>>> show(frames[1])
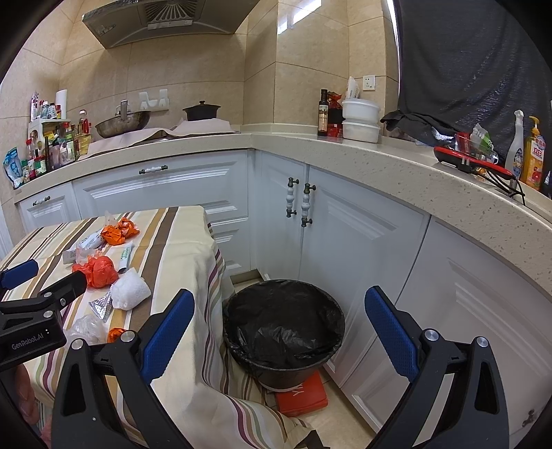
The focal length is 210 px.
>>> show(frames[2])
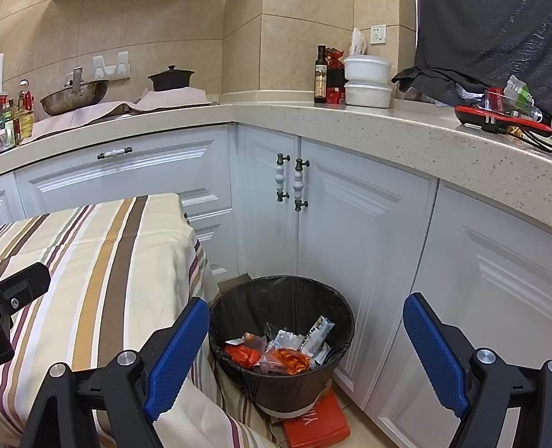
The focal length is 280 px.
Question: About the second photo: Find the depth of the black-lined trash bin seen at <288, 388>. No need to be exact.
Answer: 40 cm.

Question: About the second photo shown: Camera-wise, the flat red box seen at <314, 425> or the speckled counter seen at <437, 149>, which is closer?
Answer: The speckled counter.

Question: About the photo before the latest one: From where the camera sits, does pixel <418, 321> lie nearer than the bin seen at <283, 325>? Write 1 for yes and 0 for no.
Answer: 1

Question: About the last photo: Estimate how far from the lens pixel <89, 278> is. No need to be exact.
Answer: 31 cm.

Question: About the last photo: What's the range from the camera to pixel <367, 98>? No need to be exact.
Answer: 87 cm.

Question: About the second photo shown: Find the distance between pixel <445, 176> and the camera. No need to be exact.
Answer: 27 cm.

